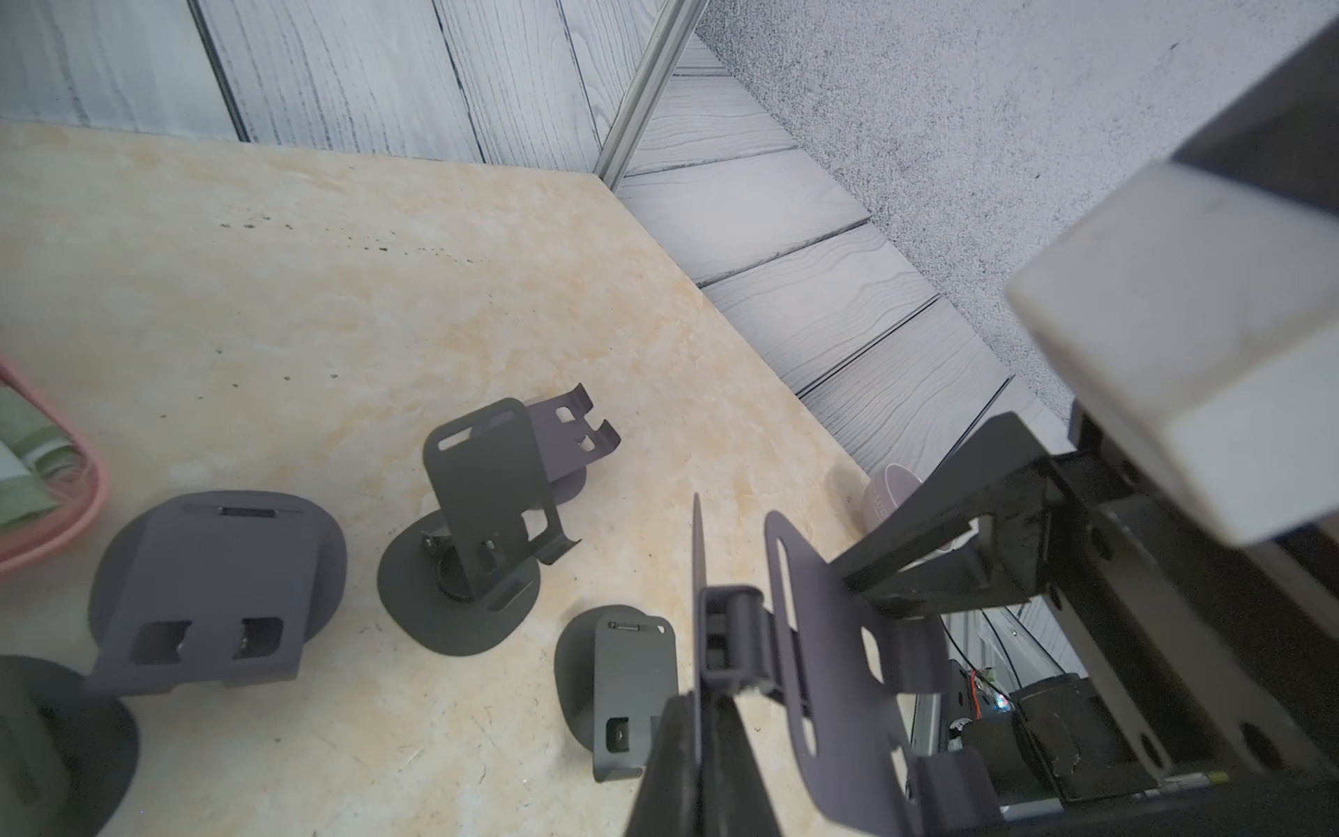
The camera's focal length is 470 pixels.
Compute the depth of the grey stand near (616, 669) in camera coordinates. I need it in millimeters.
267
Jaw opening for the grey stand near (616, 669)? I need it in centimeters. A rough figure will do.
7
